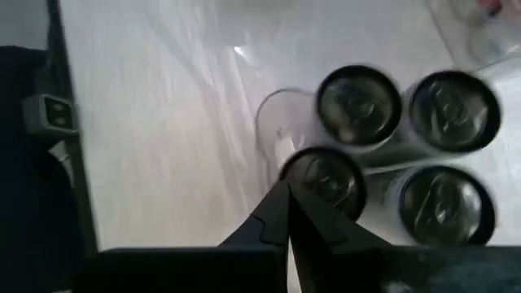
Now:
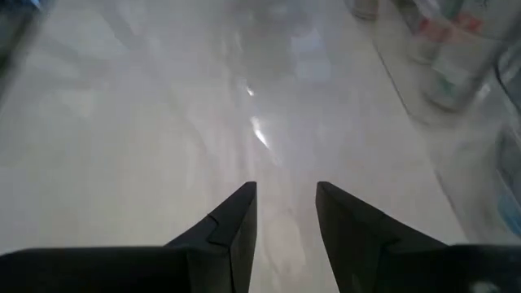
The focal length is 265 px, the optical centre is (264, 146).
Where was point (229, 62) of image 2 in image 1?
[300, 35]
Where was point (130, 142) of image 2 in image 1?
[237, 121]
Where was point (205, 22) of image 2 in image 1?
out of view
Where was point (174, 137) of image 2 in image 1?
[274, 114]
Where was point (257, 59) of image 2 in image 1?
[326, 30]
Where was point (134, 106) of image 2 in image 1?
[227, 87]
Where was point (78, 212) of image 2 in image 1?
[218, 183]
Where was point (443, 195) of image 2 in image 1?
hidden
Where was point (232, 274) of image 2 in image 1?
on the gripper
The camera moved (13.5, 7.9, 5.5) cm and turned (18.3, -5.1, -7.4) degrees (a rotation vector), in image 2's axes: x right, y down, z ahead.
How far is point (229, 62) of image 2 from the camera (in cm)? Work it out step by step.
Same point in image 1: (300, 35)
Lens distortion: small
Without the rotation = (300, 35) rotated by (-18.3, 5.1, 7.4) degrees = (329, 131)
Disparity in x = 329 - 229 = 100 px
Pixels from centre = 329 - 264 = 65 px
Depth = (focal length * move right - pixels from centre * move ahead) / disparity = (265 * 13.5 - 65 * 5.5) / 100 = (3577.5 - 357.5) / 100 = 3220 / 100 = 32.2 cm
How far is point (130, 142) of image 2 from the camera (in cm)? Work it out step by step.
Same point in image 1: (237, 121)
Lens distortion: small
Without the rotation = (237, 121) rotated by (-18.3, 5.1, 7.4) degrees = (258, 205)
Disparity in x = 258 - 130 = 128 px
Pixels from centre = 258 - 264 = -6 px
Depth = (focal length * move right - pixels from centre * move ahead) / disparity = (265 * 13.5 - (-6) * 5.5) / 128 = (3577.5 - (-33)) / 128 = 3610.5 / 128 = 28.2 cm
